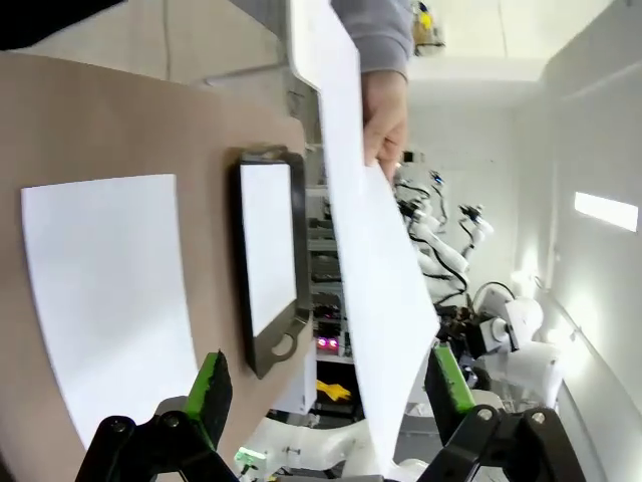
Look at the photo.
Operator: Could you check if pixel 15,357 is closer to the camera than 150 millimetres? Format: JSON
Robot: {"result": false}
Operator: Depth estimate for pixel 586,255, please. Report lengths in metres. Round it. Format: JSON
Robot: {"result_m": 2.33}
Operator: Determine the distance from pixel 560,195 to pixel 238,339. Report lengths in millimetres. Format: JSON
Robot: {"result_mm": 3245}
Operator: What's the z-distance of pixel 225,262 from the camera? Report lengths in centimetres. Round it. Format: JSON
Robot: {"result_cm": 53}
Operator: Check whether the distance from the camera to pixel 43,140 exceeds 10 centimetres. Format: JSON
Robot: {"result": true}
